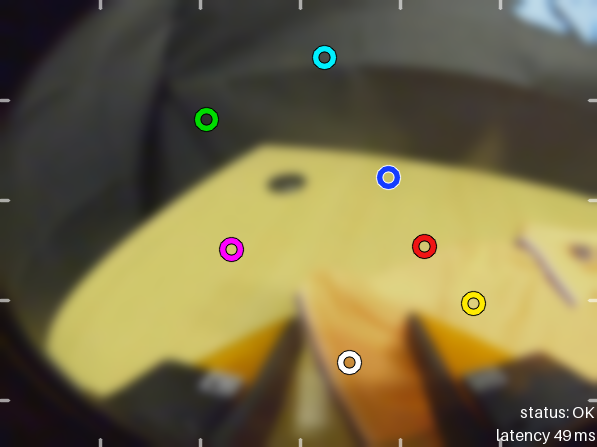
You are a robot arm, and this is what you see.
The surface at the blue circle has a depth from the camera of 0.327 m.
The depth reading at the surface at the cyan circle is 0.354 m.
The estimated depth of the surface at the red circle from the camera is 0.204 m.
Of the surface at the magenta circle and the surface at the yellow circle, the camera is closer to the surface at the yellow circle.
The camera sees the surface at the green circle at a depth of 0.573 m.
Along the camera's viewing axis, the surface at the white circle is 0.122 m out.
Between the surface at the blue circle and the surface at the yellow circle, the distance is 0.239 m.
